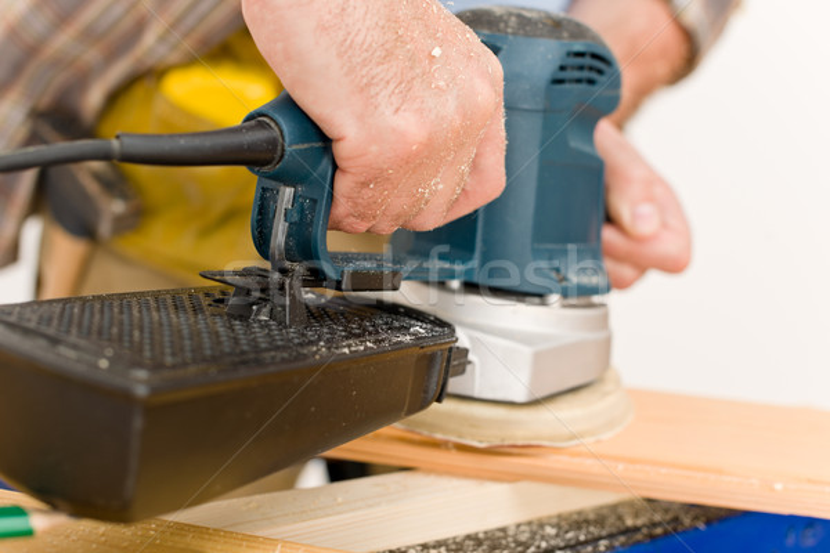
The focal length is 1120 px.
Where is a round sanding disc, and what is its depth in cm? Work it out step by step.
Pixel: (529, 419)
Edges: (399, 425), (631, 408)
Size in the image = sqrt((631 - 399)^2 + (425 - 408)^2) = 233 px
Physical size ≈ 12.3 cm
Distance = focal length * physical size / size in the image = 1120 * 12.3 / 233 = 59.1 cm
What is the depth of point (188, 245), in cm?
83.2
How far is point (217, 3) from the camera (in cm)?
71.9
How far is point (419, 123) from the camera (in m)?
0.483
